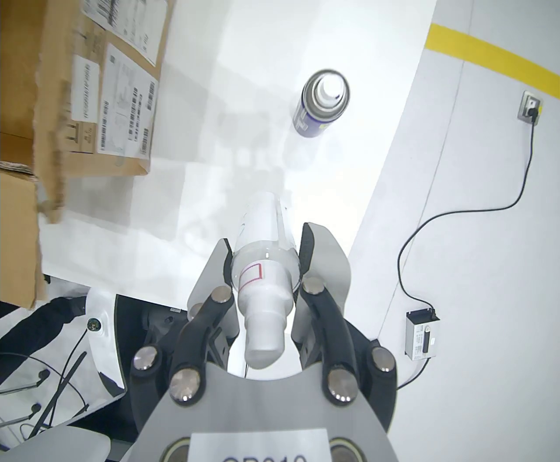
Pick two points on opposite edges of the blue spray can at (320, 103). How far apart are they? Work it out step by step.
Physical span ~ 4.4 cm
Endpoints: (300, 97), (343, 111)
Span in the image = sqrt((343 - 300)**2 + (111 - 97)**2) = 45 px
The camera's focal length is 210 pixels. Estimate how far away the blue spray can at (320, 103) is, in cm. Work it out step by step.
Depth = focal length * physical span / span in the image = 210 * 4.4 / 45 = 20.5 cm
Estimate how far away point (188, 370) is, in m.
0.061
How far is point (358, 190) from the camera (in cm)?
31.8
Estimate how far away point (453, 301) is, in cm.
100.3
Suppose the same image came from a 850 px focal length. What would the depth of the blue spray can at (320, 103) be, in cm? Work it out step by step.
Depth = focal length * physical span / span in the image = 850 * 4.4 / 45 = 83.1 cm
